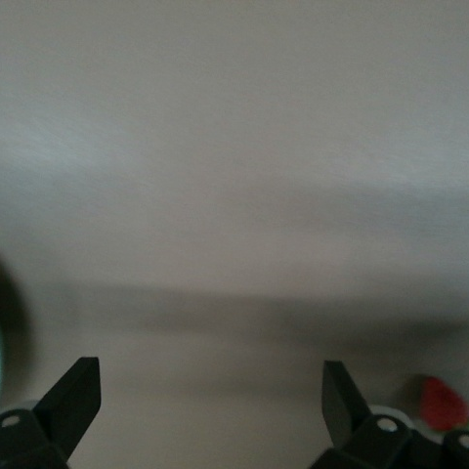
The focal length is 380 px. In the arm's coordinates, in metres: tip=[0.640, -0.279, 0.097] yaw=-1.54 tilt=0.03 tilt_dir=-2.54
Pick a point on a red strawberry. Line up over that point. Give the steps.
Red strawberry: pixel (444, 409)
Spot straight below the gripper: (218, 312)
Error right in the image ≈ 0.151 m
Error up in the image ≈ -0.067 m
Image right, in the arm's axes = (cos(yaw), sin(yaw)) = (cos(-1.54), sin(-1.54)) = (0.031, -1.000)
Image up, in the arm's axes = (-sin(yaw), cos(yaw)) = (1.000, 0.031)
Move = error right * image right + error up * image up = 0.151 * (0.031, -1.000) + (-0.067) * (1.000, 0.031) = (-0.062, -0.153) m
Goal = tip + move = (0.640, -0.279) + (-0.062, -0.153) = (0.578, -0.432) m
Distance to move = sqrt((-0.062)^2 + (-0.153)^2) = 0.165 m
Already lined up (within 0.02 m)? 0.165 >= 0.02, so no
